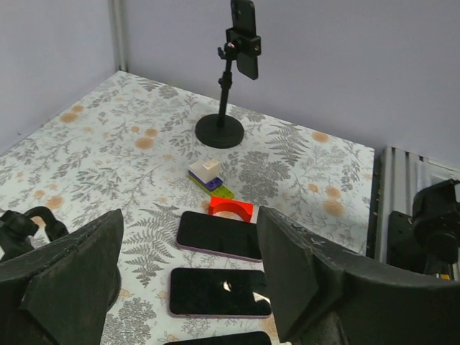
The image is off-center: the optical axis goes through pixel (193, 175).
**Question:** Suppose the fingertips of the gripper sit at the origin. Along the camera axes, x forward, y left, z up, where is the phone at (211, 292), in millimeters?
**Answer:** 294, -28, -150

